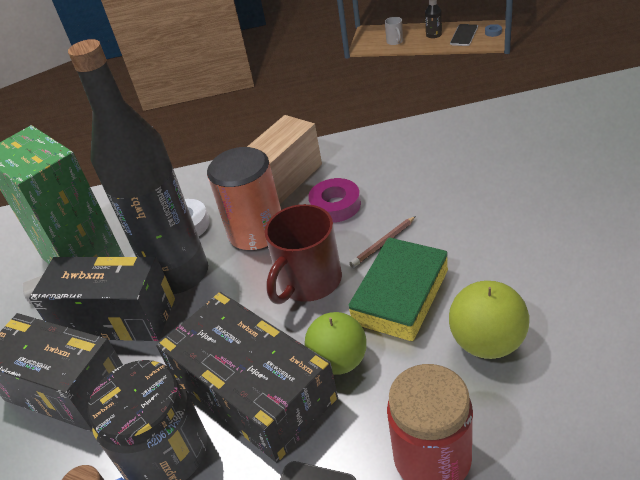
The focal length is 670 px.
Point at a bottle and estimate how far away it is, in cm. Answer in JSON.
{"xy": [138, 175], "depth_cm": 67.5}
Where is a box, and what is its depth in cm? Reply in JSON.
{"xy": [53, 368], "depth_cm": 64.3}
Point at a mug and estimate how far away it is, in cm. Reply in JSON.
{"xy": [306, 264], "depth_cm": 71.3}
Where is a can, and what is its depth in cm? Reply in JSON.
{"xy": [244, 195], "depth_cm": 76.3}
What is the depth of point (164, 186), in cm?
70.3
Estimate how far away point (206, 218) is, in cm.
86.8
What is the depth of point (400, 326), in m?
0.68
